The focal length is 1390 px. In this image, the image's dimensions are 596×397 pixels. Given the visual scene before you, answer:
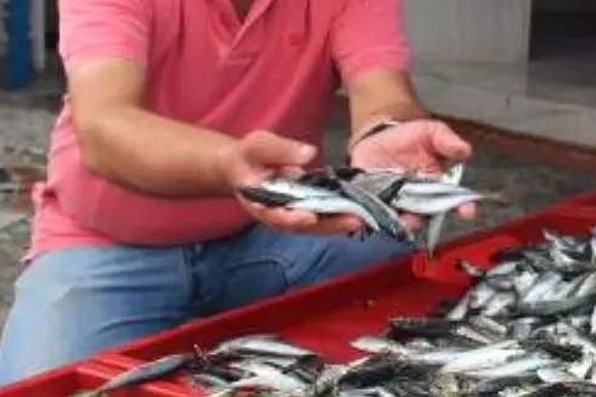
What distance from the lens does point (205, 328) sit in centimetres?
287

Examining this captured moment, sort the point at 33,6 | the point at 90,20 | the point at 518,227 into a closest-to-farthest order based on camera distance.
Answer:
the point at 90,20 → the point at 518,227 → the point at 33,6

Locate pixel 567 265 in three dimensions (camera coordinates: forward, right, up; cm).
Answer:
(315, 62, -15)

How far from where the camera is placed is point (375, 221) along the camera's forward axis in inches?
93.8

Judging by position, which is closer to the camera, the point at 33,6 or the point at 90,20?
the point at 90,20

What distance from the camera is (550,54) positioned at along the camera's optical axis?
904 cm

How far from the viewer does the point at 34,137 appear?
7.19m

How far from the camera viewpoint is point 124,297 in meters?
3.25

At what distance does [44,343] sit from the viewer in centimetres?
321

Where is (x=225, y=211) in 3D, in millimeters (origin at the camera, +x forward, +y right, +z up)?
(3288, -169, -30)

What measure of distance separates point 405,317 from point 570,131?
455 centimetres

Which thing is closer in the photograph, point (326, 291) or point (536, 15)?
point (326, 291)

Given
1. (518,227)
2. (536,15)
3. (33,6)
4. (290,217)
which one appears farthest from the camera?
(536,15)

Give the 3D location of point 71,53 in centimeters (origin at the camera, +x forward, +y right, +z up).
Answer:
(295, -47, 30)

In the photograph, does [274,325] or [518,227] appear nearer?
[274,325]

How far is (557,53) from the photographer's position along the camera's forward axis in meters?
9.10

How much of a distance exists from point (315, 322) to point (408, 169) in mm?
501

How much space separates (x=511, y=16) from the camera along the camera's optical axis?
844 cm

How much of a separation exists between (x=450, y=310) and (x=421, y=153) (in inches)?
17.0

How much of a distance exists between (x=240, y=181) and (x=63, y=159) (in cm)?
92

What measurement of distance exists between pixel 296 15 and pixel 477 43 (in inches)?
214

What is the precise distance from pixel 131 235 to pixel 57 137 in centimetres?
31

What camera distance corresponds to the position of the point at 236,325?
292 cm
